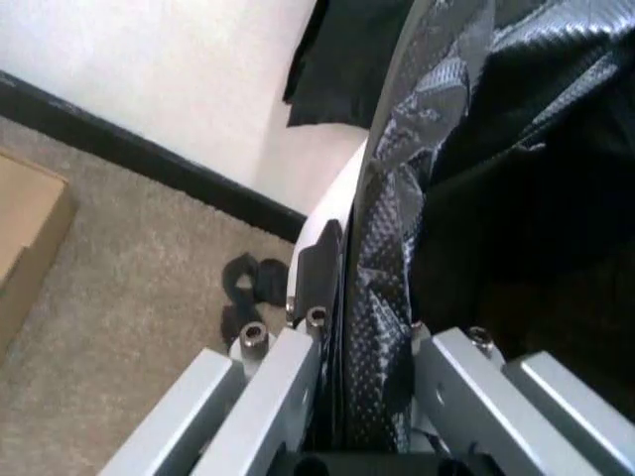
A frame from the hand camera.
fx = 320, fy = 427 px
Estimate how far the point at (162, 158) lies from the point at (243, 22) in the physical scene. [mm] 191
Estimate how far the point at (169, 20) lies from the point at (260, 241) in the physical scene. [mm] 259
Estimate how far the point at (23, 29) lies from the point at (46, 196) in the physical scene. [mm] 133
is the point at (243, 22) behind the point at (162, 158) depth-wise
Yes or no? no
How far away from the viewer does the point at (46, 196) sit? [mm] 327
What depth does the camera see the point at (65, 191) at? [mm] 349
